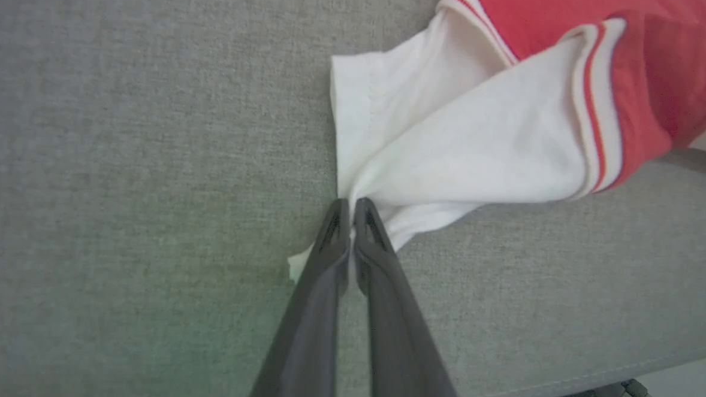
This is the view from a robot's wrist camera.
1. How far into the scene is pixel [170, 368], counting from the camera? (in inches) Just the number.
3.8
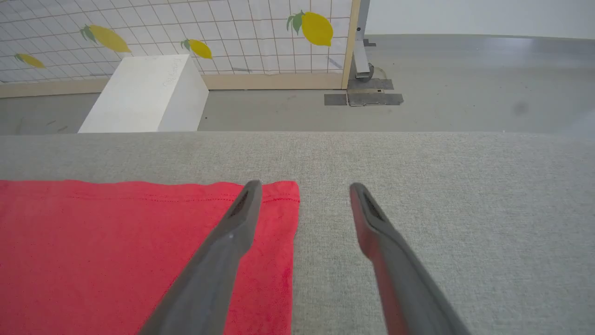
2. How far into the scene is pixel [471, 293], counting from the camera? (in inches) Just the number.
6.3
